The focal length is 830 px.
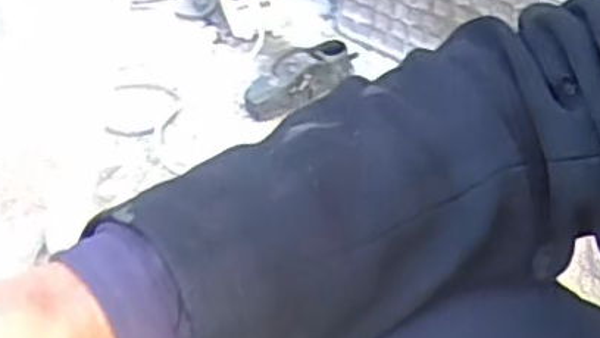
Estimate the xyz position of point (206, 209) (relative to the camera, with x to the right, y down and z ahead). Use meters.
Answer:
(-0.029, 0.013, 0.261)

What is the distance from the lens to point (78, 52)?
1097 millimetres

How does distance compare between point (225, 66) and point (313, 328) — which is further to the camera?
point (225, 66)

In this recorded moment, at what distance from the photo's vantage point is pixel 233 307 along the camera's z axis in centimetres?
25.4

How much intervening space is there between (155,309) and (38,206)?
76.2 cm

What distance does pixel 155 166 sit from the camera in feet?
3.25

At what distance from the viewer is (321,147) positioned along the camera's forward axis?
0.30m

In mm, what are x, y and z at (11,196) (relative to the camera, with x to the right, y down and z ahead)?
(-332, 31, 962)

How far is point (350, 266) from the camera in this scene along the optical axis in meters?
0.28

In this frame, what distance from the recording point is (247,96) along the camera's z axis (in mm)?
1051

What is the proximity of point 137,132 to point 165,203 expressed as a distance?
30.92 inches

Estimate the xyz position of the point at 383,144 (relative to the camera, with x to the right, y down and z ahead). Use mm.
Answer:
(30, -9, 299)

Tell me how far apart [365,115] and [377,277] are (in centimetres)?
6.0

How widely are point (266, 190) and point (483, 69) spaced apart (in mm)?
106

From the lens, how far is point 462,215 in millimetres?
301

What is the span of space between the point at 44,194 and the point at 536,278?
74.2 cm

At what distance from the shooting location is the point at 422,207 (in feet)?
0.97

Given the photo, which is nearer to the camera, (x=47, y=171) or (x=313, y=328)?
(x=313, y=328)

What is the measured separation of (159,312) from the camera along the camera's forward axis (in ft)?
0.80

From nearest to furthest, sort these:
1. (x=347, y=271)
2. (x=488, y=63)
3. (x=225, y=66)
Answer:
(x=347, y=271) < (x=488, y=63) < (x=225, y=66)

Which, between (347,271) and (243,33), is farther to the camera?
(243,33)

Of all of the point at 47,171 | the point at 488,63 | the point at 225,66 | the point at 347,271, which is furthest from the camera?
the point at 225,66

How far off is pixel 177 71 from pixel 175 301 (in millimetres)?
890
